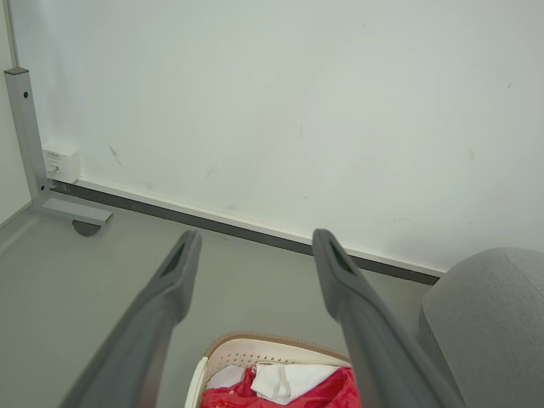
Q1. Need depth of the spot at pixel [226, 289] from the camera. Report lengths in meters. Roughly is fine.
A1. 0.70

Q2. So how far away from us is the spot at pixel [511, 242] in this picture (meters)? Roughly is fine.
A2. 0.87

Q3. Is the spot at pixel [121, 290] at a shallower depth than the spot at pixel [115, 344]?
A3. no

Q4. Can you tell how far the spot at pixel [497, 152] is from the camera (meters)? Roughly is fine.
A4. 0.72

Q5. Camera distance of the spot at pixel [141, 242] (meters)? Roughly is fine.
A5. 0.74

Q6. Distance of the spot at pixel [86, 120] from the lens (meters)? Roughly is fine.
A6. 0.70

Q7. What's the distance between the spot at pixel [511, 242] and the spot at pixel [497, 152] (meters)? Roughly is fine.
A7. 0.33

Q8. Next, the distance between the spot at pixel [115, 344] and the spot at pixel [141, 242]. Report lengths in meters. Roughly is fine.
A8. 0.76

